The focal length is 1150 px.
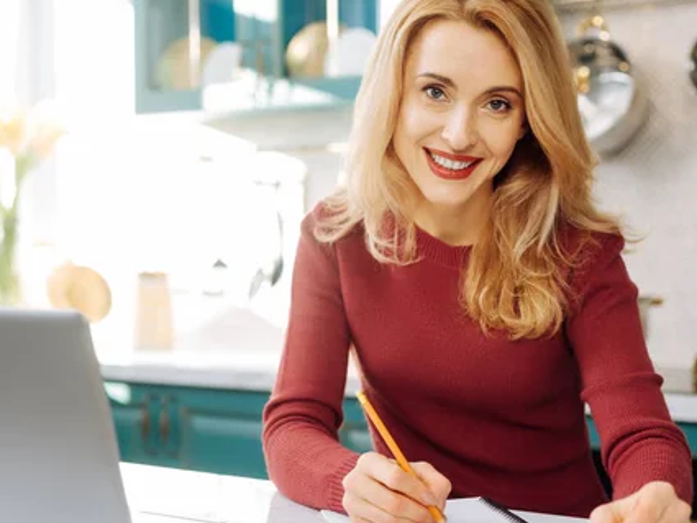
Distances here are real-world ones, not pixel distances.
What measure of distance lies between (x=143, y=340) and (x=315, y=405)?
2.15 m

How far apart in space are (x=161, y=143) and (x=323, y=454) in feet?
8.29

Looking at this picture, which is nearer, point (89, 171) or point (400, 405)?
point (400, 405)

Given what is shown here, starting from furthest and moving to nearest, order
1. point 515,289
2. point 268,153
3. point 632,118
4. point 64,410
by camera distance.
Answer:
1. point 268,153
2. point 632,118
3. point 515,289
4. point 64,410

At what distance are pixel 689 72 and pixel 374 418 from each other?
184cm

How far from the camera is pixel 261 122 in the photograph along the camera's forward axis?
353cm

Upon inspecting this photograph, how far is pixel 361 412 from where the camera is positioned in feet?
8.56

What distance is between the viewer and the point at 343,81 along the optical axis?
3003 mm

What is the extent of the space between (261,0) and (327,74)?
0.31 meters

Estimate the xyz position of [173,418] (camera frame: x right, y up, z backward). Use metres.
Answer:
(-0.46, -0.41, -2.99)

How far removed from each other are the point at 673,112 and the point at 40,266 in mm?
1959

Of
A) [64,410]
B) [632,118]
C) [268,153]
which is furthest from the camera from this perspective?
[268,153]

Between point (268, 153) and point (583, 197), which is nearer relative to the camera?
point (583, 197)

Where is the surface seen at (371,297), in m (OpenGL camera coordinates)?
(0.03, -0.05, -1.63)

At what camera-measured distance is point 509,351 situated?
1.55m

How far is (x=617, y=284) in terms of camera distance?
4.95 feet

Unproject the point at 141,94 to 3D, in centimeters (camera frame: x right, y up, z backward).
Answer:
(-60, 48, -335)

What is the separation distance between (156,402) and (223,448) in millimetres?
250

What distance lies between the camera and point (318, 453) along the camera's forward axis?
53.3 inches

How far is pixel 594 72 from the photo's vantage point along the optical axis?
282 centimetres

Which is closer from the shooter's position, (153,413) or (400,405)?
(400,405)

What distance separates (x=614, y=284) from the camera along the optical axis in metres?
1.51

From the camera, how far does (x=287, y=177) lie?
348 centimetres
